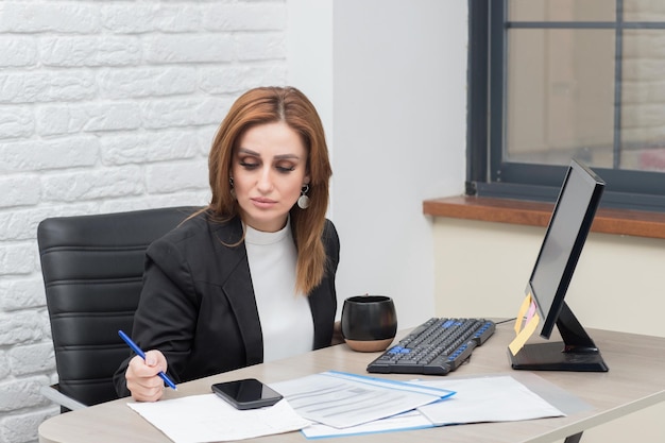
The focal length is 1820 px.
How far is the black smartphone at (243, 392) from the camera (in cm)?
268.8
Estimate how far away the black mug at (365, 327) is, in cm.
299.6
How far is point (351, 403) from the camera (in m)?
2.70
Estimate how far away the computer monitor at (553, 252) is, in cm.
291.1
